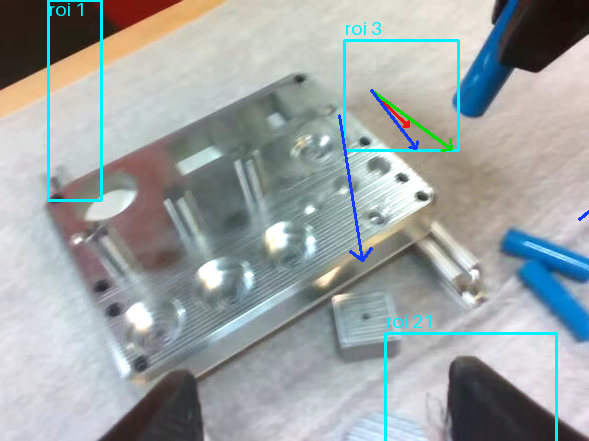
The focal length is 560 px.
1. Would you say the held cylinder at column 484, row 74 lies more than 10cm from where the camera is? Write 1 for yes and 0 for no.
1
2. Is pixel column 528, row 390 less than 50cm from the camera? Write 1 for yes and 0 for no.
1
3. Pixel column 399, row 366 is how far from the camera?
Maybe 39.0cm.
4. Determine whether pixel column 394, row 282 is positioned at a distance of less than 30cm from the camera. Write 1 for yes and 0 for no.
0
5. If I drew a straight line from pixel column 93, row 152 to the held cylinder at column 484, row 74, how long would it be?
It's about 40.0cm.
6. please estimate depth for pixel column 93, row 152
That's 53.9cm.
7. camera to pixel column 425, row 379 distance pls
Roughly 38.3cm.
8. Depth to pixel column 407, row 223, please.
39.7cm or so.
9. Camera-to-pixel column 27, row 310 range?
It's about 44.4cm away.
